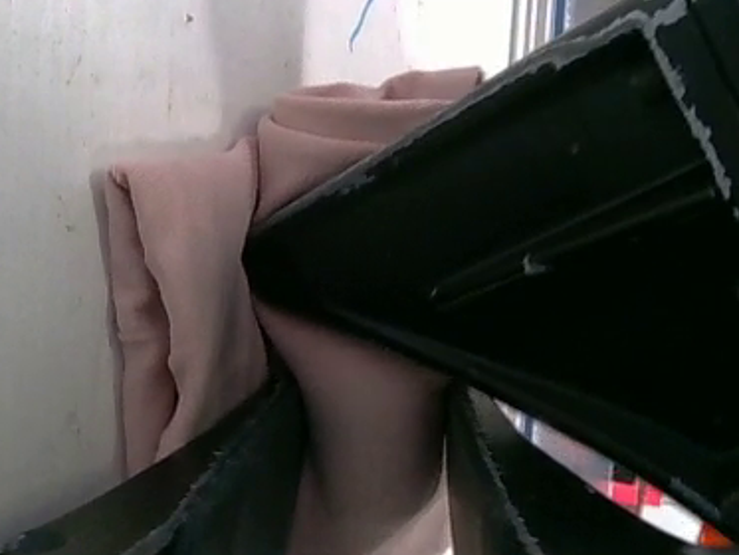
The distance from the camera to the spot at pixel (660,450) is 10.5 centimetres.
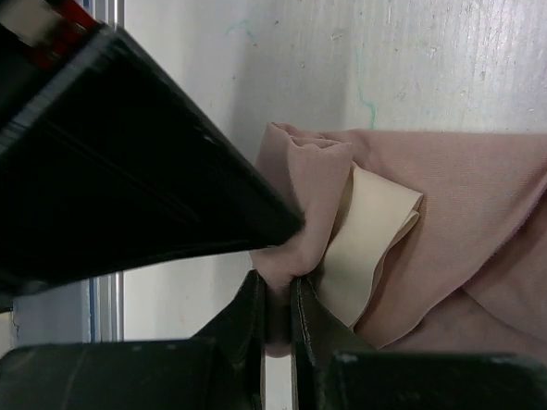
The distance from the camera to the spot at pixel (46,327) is 52.6 centimetres.
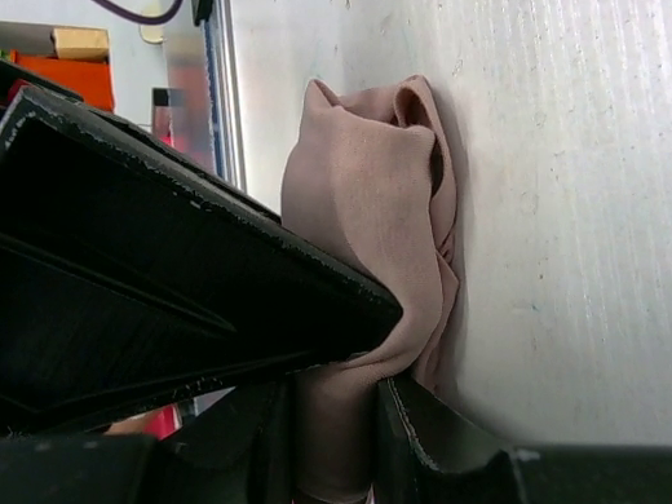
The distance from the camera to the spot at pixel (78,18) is 232.4 centimetres.
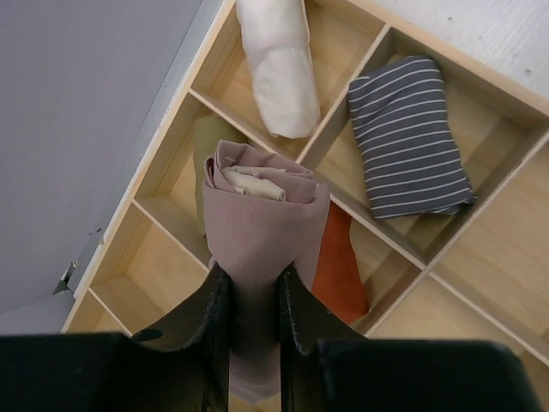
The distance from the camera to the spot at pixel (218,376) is 8.8 centimetres.
